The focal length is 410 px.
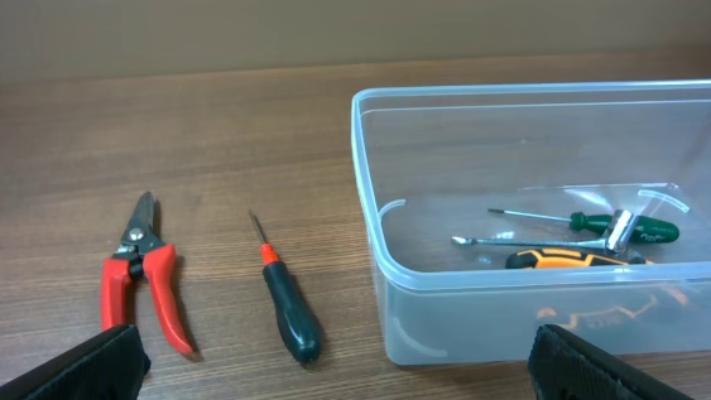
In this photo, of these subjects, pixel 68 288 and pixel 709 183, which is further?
pixel 709 183

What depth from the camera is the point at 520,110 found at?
0.327 meters

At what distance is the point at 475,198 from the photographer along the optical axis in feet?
1.215

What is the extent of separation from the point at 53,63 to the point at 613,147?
0.666 m

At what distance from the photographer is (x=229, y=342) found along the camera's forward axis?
0.844 ft

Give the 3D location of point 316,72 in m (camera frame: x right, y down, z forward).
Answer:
(-0.055, -0.178, 0.570)

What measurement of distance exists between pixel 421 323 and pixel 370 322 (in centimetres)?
6.9

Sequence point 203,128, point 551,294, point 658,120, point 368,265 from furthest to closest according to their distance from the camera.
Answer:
point 203,128, point 658,120, point 368,265, point 551,294

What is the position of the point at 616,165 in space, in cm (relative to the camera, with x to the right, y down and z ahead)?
(23.4, -3.1, 37.3)

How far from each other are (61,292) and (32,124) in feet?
0.930

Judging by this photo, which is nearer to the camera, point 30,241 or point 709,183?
point 30,241

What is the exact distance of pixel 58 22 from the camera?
0.500m

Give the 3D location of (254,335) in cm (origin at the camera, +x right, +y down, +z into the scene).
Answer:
(-6.6, 8.7, 26.2)

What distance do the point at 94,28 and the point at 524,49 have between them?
1.990 ft

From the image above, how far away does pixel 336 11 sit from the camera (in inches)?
21.64

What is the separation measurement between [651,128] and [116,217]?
17.99 inches

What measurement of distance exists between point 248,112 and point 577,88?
341 mm

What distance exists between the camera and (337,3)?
542 millimetres

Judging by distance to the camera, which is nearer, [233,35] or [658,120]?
[658,120]

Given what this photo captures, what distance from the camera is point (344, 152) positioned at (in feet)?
1.390

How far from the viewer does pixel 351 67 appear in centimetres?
58.6

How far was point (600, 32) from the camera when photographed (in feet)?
2.067

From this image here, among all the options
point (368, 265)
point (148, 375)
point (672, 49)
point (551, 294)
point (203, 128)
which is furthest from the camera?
point (672, 49)
